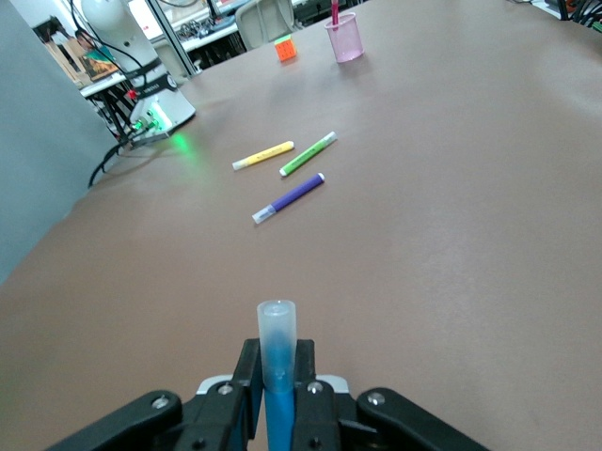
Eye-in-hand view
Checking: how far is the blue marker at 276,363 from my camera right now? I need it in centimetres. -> Depth: 14.1 centimetres.
